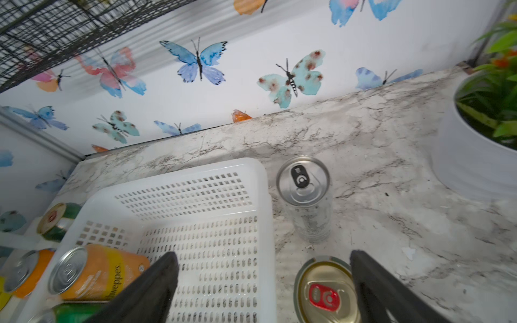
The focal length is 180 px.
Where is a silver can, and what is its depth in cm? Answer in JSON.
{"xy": [304, 186], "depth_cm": 17.6}
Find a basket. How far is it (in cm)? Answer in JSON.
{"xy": [200, 212], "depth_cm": 34.8}
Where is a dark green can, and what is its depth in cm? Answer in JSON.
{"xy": [56, 221], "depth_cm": 30.8}
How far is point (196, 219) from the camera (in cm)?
35.6
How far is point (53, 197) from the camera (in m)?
0.601
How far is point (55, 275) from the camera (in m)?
0.240
